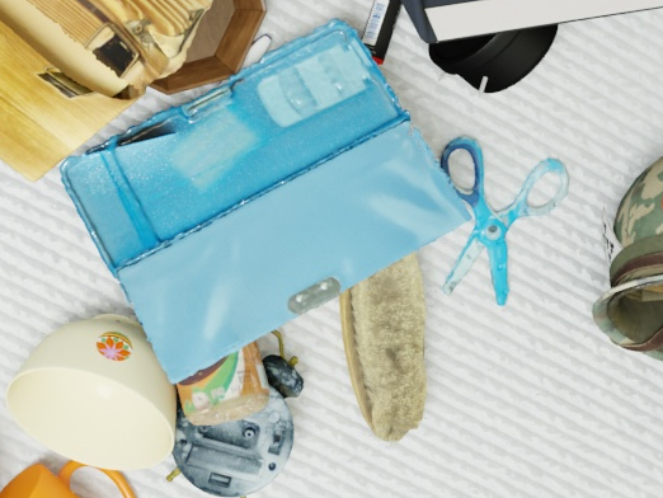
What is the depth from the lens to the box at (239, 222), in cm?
78.4
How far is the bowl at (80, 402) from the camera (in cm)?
80.2
